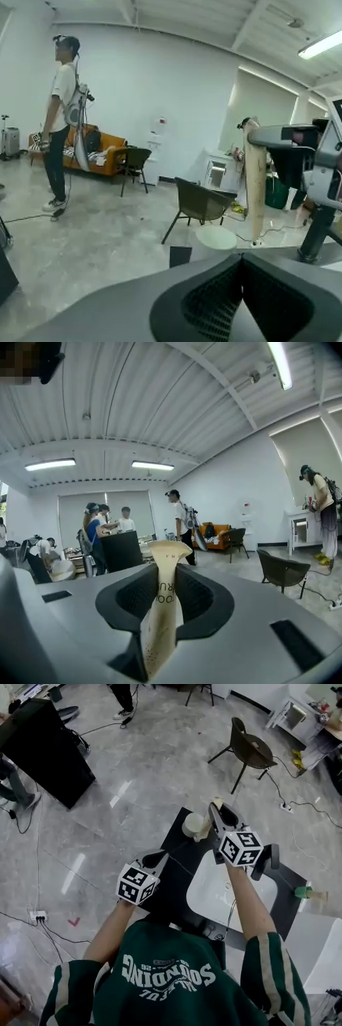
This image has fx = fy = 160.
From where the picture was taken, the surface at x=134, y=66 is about 278 cm away.
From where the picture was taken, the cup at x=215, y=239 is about 27 cm away.
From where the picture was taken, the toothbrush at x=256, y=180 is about 22 cm away.
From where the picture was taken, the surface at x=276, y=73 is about 255 cm away.
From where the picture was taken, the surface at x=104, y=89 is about 290 cm away.
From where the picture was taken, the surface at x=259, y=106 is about 282 cm away.
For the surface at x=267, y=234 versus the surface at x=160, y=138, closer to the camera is the surface at x=267, y=234.
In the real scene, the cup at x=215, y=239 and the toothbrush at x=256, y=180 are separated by 14 cm, point to point.
